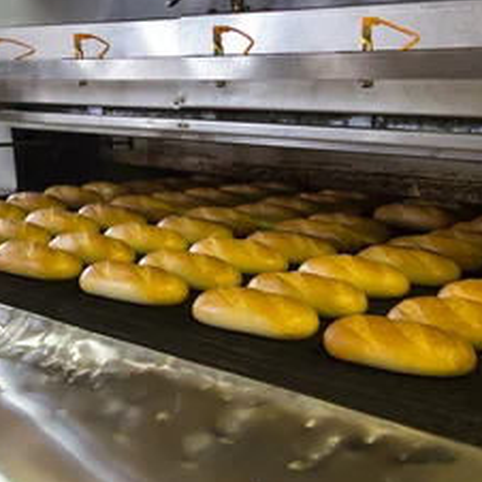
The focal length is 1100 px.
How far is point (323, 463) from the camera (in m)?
1.571
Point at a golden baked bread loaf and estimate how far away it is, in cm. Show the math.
Position in the image: (399, 346)
Endpoints: (325, 335), (476, 359)
Size in pixels = √((476 - 325)² + (359 - 335)²) = 153 px
Actual size ≈ 25.9 cm
Depth = focal length × actual size / size in pixels = 1100 × 25.9 / 153 = 186.2 cm
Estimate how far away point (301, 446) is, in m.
1.617
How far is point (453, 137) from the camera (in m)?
1.959
